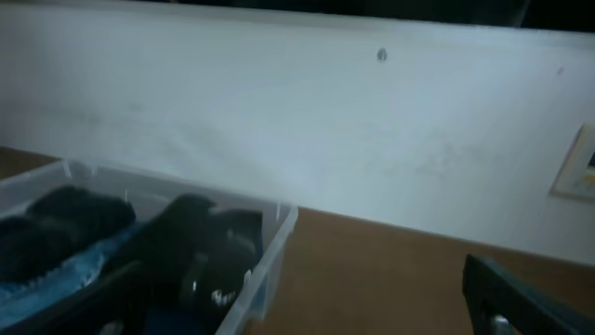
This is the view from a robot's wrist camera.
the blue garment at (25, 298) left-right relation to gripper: left
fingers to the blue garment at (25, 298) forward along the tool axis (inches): 4.8
